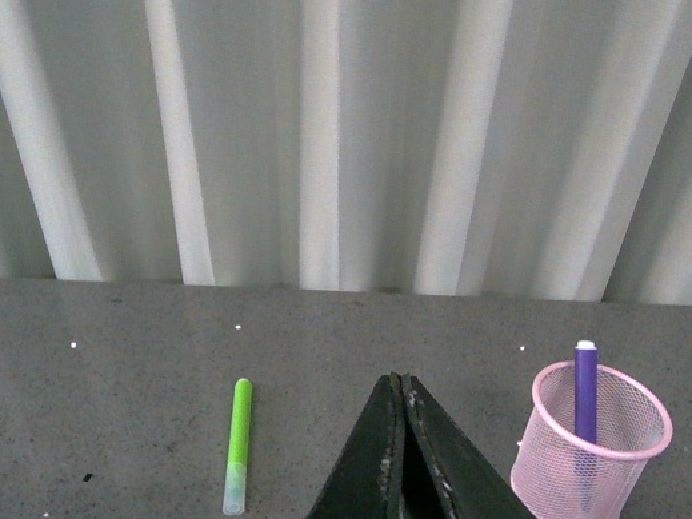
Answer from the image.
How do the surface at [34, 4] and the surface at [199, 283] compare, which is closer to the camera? surface at [34, 4]
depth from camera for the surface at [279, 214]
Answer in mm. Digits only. 653
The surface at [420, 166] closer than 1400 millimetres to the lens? Yes.
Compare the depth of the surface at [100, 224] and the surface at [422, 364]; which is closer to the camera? surface at [422, 364]
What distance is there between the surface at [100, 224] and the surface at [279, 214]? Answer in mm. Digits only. 211
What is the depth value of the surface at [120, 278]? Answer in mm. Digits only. 676
